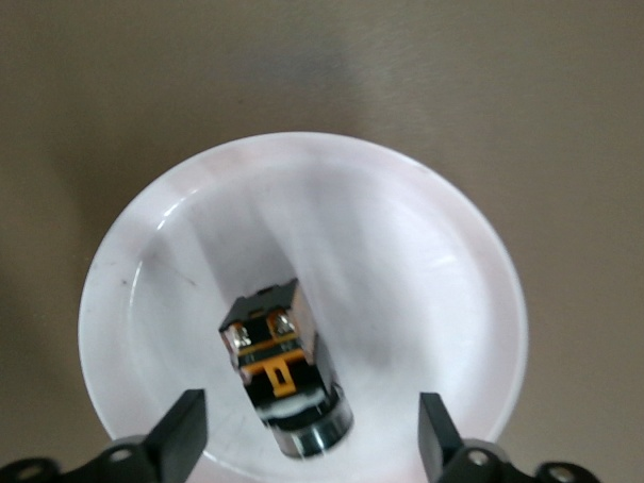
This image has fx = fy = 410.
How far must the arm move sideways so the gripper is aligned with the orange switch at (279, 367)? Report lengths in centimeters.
left 1.3 centimetres

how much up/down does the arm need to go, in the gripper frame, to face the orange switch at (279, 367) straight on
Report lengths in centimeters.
up 1.9 centimetres

